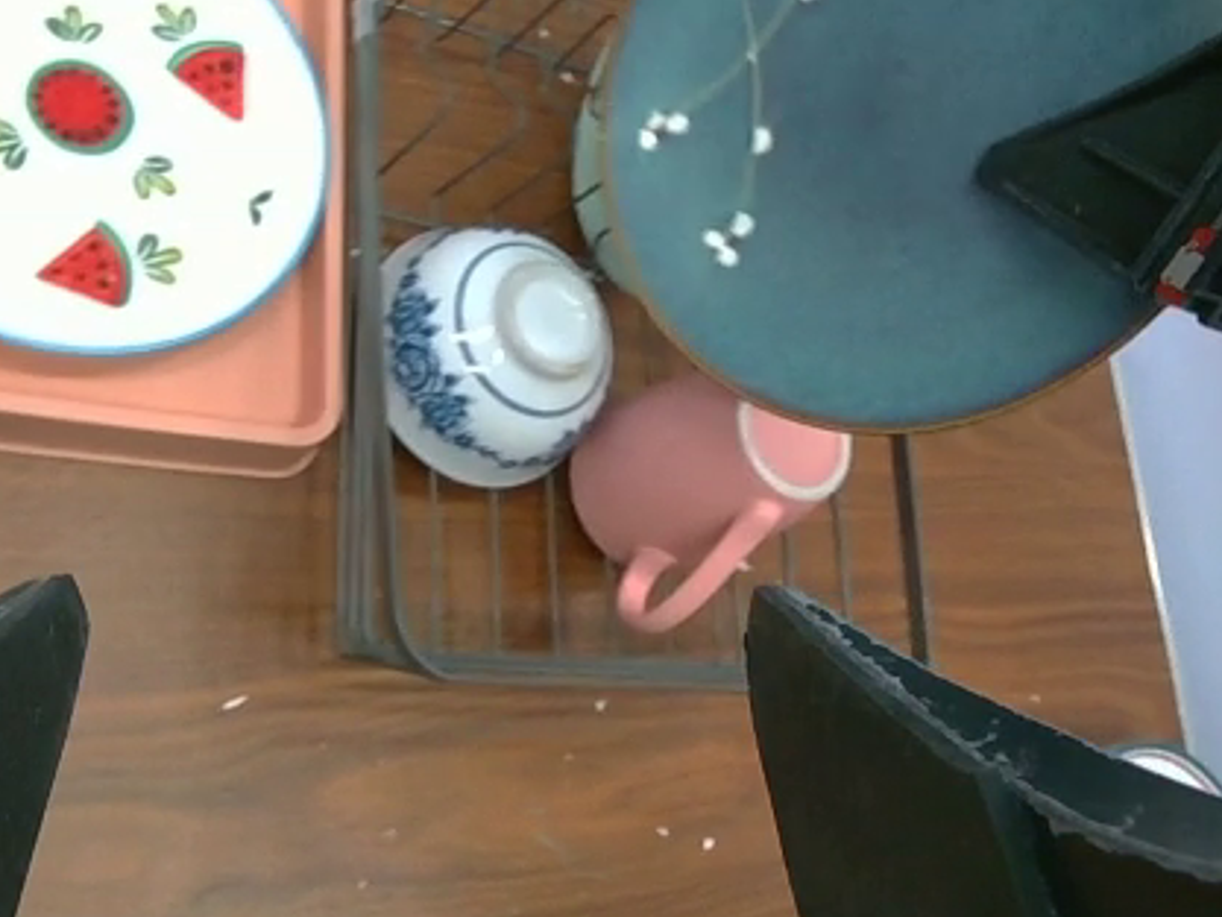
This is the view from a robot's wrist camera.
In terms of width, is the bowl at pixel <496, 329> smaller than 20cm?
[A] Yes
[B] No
A
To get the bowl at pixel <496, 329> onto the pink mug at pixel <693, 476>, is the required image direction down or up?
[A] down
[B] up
A
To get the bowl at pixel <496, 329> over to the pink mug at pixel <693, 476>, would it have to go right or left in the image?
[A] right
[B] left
A
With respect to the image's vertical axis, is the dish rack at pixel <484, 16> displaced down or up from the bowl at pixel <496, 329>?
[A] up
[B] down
A
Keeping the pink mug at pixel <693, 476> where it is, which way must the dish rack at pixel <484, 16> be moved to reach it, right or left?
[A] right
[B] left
A
